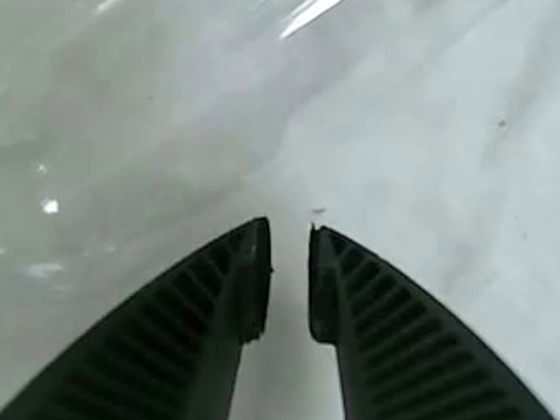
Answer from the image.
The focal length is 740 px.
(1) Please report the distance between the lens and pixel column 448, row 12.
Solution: about 0.165 metres
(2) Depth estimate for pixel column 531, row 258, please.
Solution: about 0.166 metres
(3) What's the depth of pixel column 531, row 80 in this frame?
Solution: about 0.166 metres
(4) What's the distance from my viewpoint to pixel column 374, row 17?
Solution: about 0.163 metres
